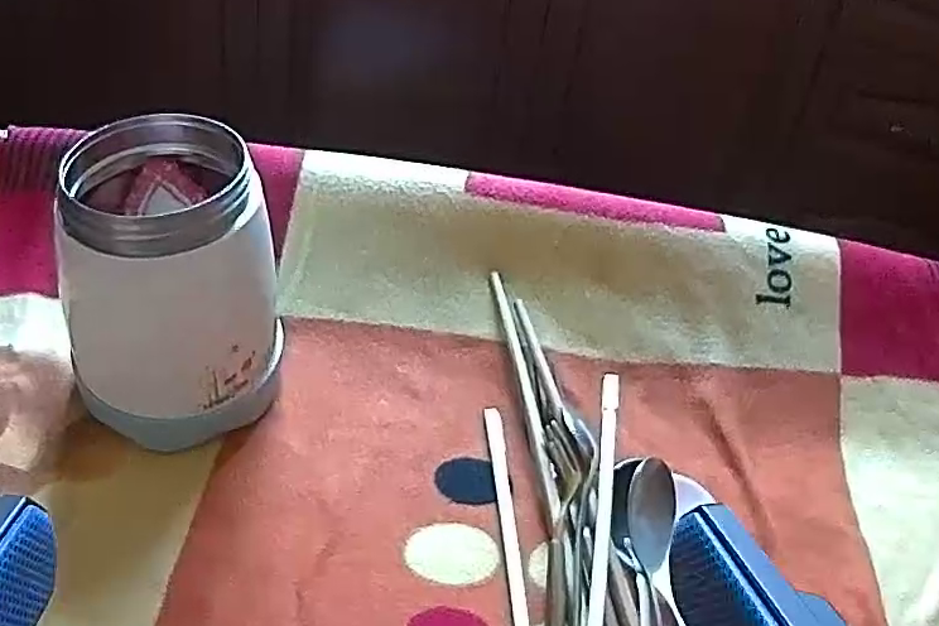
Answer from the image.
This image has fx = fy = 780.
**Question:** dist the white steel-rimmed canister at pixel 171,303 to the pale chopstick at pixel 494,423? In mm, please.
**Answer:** The distance is about 169 mm.

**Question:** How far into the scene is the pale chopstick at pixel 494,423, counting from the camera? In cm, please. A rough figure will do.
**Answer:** I'd say 38 cm.

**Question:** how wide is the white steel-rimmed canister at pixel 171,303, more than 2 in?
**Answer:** Yes.

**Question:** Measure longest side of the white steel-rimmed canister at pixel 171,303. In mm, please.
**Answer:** About 151 mm, I think.

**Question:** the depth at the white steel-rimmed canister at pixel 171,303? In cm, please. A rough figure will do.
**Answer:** Maybe 30 cm.

